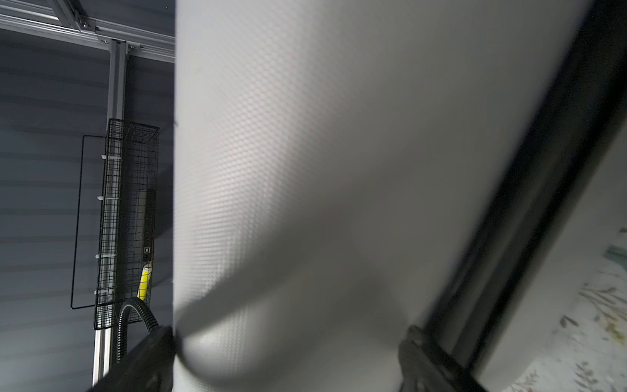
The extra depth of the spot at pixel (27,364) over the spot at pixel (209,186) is 42.9 cm.
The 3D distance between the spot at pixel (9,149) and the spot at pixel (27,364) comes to 43.3 cm.
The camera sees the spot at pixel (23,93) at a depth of 50.9 cm.
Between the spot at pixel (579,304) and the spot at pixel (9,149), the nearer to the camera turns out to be the spot at pixel (579,304).
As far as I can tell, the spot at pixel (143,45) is 60.7 cm from the camera.
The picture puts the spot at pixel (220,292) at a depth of 7.5 cm.
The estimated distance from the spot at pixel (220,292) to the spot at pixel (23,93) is 78.9 cm.
